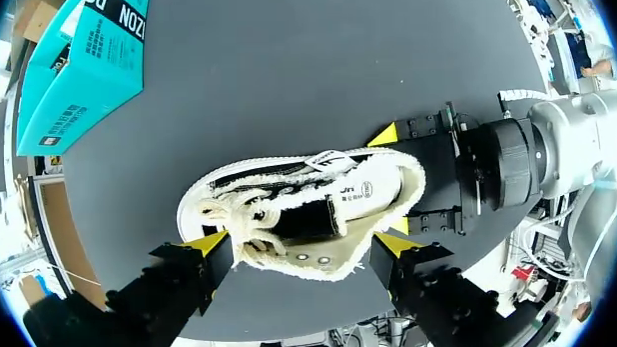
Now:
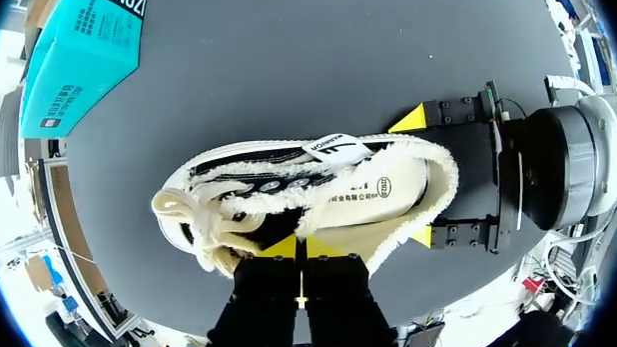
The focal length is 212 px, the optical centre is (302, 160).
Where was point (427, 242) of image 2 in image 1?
[405, 230]
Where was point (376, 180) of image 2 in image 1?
[361, 184]
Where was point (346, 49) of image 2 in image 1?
[331, 80]
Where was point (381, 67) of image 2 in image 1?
[359, 94]
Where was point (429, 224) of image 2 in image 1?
[405, 215]
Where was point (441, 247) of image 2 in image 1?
[418, 233]
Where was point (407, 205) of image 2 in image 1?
[387, 202]
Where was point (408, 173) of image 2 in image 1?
[385, 177]
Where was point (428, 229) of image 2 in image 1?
[405, 219]
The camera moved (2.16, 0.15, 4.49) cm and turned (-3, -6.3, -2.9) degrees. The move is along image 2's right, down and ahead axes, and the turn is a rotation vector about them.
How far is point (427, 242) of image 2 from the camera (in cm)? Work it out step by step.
In image 1: (405, 230)
Lens distortion: too large to triangulate
Depth by eye ≈ 14.1 cm
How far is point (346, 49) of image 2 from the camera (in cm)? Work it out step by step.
In image 1: (331, 80)
Lens distortion: too large to triangulate
Depth by eye ≈ 17.6 cm
